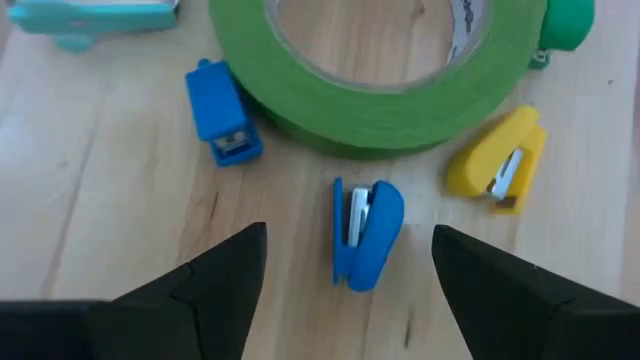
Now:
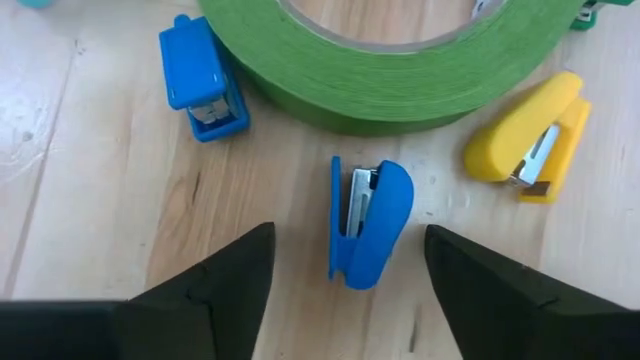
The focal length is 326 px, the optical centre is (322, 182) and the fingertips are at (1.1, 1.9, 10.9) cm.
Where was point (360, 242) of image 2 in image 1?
[361, 250]
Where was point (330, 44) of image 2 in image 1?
[330, 85]
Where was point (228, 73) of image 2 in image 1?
[244, 108]
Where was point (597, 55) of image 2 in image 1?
[551, 90]
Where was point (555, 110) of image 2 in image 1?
[518, 137]
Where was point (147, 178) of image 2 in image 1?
[171, 198]
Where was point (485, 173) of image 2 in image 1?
[463, 190]
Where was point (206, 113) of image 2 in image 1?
[226, 142]
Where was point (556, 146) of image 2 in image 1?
[520, 166]
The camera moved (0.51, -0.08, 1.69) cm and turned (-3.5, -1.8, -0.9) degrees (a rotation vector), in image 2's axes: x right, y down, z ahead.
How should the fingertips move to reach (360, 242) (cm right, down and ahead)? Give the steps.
Same point in image 1: (361, 250)
Lens distortion: small
Corrected for the turn = (361, 250) rotated by (3.5, 1.8, 0.9) degrees = (370, 230)
Parallax in y = 230 - 242 = -12 px
Pixels from centre = 230 - 182 = 48 px
Depth = (focal length * move down - pixels from centre * move ahead) / parallax = (326 * (-0.08) - 48 * 1.69) / (-12) = (-26.08 - 81.12) / (-12) = -107.2 / (-12) = 8.9 cm
Right of the camera = (x - centre x) * depth / focal length = (360 - 322) * 8.9 / 326 = 1.0 cm
Down from the camera = (y - centre y) * depth / focal length = (242 - 182) * 8.9 / 326 = 1.6 cm
From the fingertips = (right, down, depth) - fingertips = (1.0, 1.6, 8.9) - (1.1, 1.9, 10.9) = (-0.1, -0.3, -2.0) cm
Between the fingers? yes
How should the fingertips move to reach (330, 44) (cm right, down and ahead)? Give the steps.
Same point in image 1: (330, 85)
Lens distortion: small
Corrected for the turn = (330, 85) rotated by (3.5, 1.8, 0.9) degrees = (342, 63)
Parallax in y = 63 - 44 = 19 px
Pixels from centre = 63 - 182 = -119 px
Depth = (focal length * move down - pixels from centre * move ahead) / parallax = (326 * (-0.08) - (-119) * 1.69) / 19 = (-26.08 - (-201.11)) / 19 = 175.03 / 19 = 9.2 cm
Right of the camera = (x - centre x) * depth / focal length = (330 - 322) * 9.2 / 326 = 0.2 cm
Down from the camera = (y - centre y) * depth / focal length = (44 - 182) * 9.2 / 326 = -3.9 cm
From the fingertips = (right, down, depth) - fingertips = (0.2, -3.9, 9.2) - (1.1, 1.9, 10.9) = (-0.9, -5.8, -1.7) cm
Between the fingers? no
